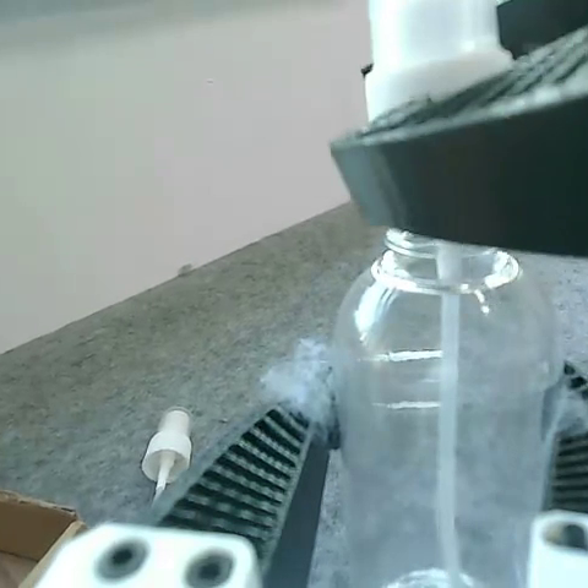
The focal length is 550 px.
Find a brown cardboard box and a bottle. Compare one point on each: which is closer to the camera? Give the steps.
Brown cardboard box: at (22, 529), depth ≈ 24.7 cm
Bottle: at (450, 354), depth ≈ 9.6 cm
Depths: 9.6 < 24.7
Answer: bottle
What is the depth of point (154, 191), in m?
0.471
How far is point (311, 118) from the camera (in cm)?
55.2
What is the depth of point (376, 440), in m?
0.108
